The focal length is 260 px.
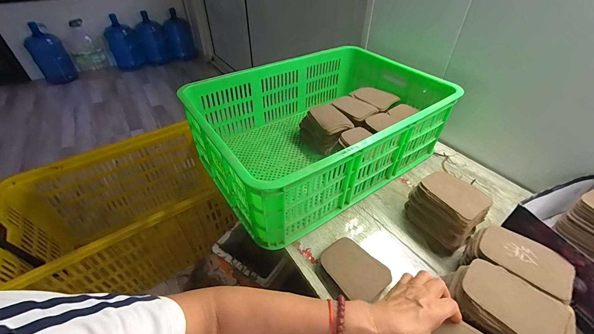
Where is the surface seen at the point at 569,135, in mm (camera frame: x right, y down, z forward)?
(603, -70, 581)

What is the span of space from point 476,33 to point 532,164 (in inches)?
13.87

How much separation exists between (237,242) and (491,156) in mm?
899

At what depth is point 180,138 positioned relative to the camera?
1.288 m

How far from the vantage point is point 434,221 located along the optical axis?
530 millimetres

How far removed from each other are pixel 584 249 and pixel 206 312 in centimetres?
68.4

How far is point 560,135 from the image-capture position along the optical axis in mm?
590

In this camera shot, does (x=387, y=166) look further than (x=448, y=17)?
No

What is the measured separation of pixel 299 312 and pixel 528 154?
668 millimetres

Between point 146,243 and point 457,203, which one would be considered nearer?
point 457,203

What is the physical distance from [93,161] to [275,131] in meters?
0.824

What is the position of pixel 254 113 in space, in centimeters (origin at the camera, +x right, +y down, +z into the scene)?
(-13.5, -17.0, 84.2)

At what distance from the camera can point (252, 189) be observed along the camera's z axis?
0.420 m

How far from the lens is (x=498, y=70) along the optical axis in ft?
2.121

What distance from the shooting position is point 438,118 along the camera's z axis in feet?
2.182

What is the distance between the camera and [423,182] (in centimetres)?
56.1

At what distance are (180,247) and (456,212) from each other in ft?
2.887

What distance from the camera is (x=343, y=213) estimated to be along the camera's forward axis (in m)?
0.615

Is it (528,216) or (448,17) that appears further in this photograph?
(448,17)

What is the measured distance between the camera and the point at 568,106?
1.879 ft

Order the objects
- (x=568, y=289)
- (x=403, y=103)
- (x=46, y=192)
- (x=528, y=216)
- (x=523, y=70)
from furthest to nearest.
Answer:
(x=46, y=192) → (x=403, y=103) → (x=523, y=70) → (x=528, y=216) → (x=568, y=289)

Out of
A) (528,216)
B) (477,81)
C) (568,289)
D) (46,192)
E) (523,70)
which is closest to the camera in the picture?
(568,289)

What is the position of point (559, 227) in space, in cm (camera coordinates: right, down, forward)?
(52.4, 12.0, 52.4)
